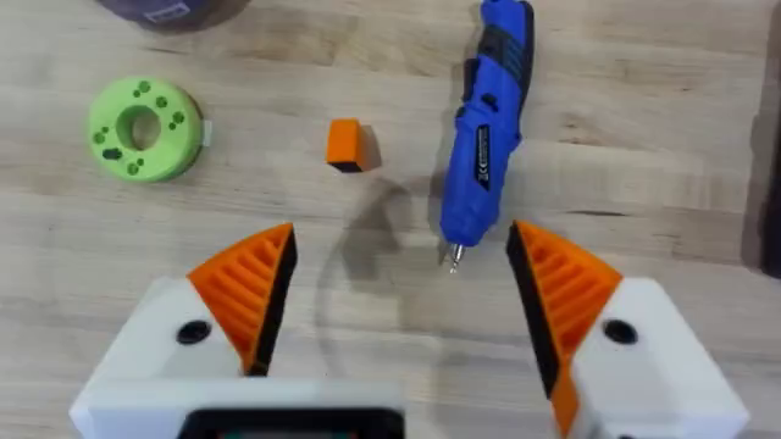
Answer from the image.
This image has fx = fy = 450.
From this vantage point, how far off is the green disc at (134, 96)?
Close to 0.370 m.

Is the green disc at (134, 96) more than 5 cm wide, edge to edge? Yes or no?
yes

